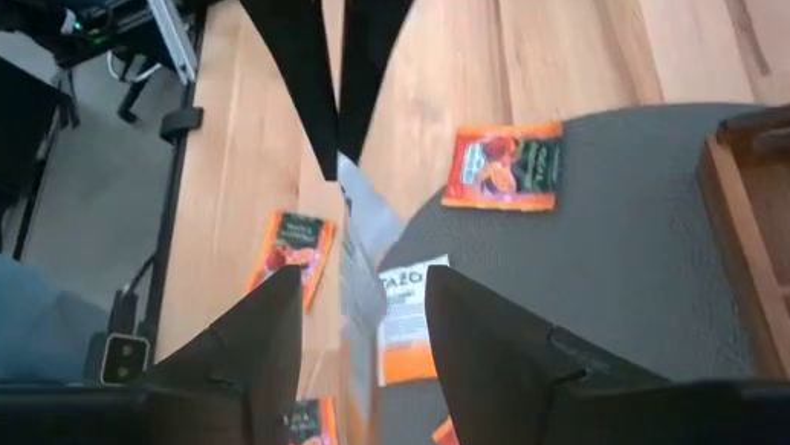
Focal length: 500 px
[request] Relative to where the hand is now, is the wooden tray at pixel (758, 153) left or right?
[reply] Right.
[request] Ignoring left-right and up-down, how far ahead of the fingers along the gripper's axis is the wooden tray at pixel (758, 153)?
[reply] 15.5 cm.
